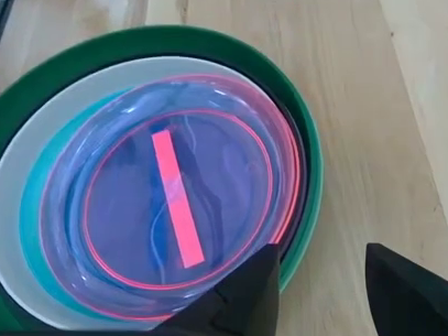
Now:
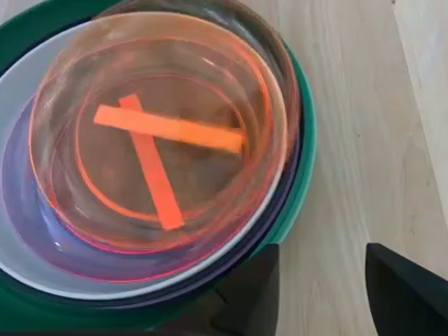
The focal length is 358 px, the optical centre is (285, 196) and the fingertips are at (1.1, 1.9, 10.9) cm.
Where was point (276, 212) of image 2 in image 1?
[287, 245]
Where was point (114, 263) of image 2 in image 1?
[131, 301]
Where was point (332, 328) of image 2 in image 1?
out of view
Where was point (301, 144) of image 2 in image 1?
[307, 181]
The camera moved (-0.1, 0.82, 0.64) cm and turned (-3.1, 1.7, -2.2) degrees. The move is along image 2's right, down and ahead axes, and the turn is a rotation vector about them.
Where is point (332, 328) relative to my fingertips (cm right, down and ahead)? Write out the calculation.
In image 1: out of view, so can't triangulate
Estimated depth ≈ 19.8 cm
Right of the camera = (x - centre x) × depth / focal length = (332 - 285) × 19.8 / 358 = 2.6 cm
Down from the camera = (y - centre y) × depth / focal length = (328 - 196) × 19.8 / 358 = 7.3 cm
From the fingertips = (right, down, depth) - fingertips = (2.6, 7.3, 19.8) - (1.1, 1.9, 10.9) = (1.5, 5.4, 8.9) cm
Is that point where the fingertips would close? no
